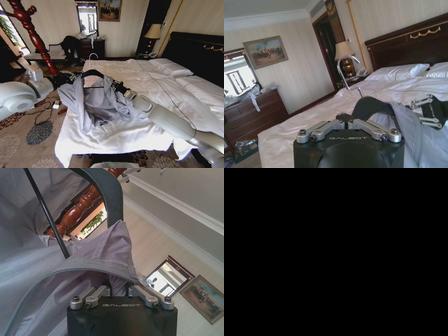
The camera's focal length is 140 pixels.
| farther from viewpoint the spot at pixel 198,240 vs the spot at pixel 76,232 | the spot at pixel 76,232 |
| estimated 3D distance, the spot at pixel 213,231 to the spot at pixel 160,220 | 1.61 m |
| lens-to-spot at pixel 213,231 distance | 2.46 m |
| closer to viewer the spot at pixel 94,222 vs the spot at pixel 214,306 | the spot at pixel 214,306 |
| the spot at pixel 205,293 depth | 2.92 m |
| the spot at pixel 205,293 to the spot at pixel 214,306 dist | 0.28 m |
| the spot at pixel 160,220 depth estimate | 3.91 m |
